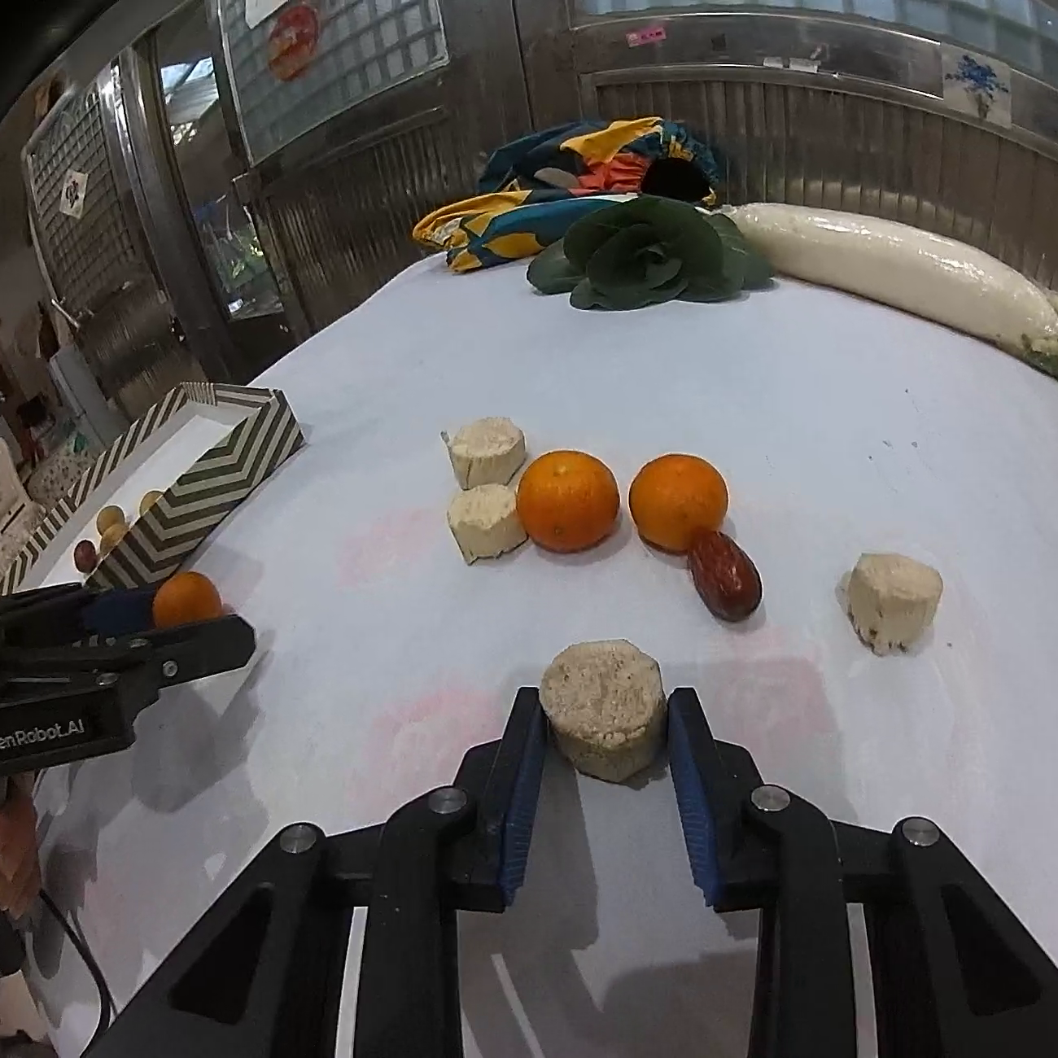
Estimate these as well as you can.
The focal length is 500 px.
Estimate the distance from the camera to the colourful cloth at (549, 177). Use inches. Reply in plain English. 17.7 inches, roughly.
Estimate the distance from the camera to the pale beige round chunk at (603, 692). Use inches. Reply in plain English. 4.5 inches, roughly.
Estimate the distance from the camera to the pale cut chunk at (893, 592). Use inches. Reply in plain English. 4.7 inches, roughly.
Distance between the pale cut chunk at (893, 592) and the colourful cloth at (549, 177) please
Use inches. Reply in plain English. They're about 23.4 inches apart.
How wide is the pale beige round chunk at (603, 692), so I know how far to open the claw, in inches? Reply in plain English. Just about 1.0 inches.
